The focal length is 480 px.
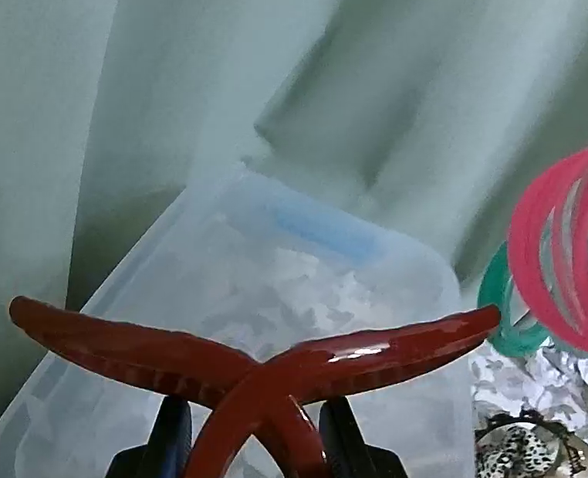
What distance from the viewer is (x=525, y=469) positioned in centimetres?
35.0

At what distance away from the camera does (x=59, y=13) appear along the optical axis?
21.7 centimetres

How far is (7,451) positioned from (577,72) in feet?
1.82

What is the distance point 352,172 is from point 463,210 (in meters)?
0.14

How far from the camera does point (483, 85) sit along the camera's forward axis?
1.356ft

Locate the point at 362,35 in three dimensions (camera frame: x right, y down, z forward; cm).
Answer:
(6.8, -19.7, 42.5)

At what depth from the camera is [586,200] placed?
0.428 ft

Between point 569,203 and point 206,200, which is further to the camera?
point 206,200

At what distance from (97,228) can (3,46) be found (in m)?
0.30

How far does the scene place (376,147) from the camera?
0.48m

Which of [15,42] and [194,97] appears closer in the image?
[15,42]

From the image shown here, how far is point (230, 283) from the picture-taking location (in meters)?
0.50

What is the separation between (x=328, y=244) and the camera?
37.5 cm

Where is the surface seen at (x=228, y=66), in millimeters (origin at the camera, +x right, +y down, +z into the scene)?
(-56, -154, 399)

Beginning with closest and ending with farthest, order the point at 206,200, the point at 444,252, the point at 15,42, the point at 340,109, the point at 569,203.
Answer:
the point at 569,203 < the point at 15,42 < the point at 206,200 < the point at 340,109 < the point at 444,252

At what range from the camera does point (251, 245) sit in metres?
0.39

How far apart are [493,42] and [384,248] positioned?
0.730 ft

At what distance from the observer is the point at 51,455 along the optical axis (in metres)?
0.17

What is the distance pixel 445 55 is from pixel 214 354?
393 millimetres

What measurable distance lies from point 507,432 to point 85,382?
36.7cm

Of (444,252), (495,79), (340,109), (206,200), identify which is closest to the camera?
(206,200)

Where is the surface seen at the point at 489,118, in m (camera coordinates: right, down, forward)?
(0.199, -0.124, 0.441)

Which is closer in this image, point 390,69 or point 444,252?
point 390,69
